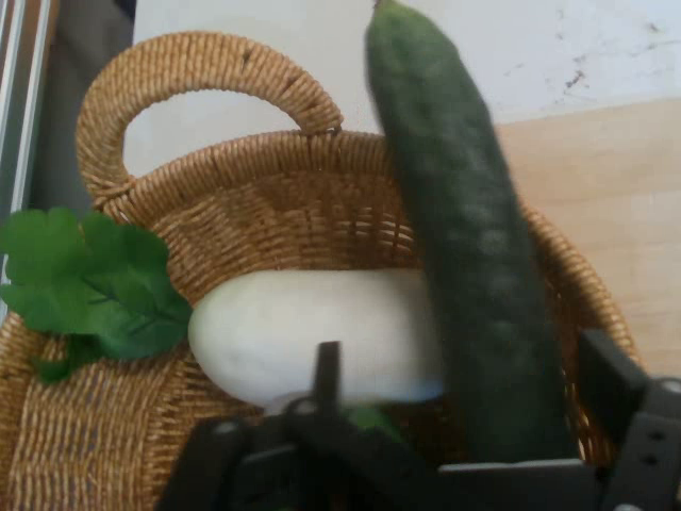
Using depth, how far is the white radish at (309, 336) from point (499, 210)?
I'd say 3.9in.

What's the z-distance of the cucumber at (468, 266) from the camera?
The camera is 7.1in from the cucumber at (468, 266).

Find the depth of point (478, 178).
About 7.1in from the camera.

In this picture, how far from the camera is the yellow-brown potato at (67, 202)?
I don't see any yellow-brown potato in this image.

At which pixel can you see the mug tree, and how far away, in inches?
I'd need a view that shows the mug tree, and this one doesn't.

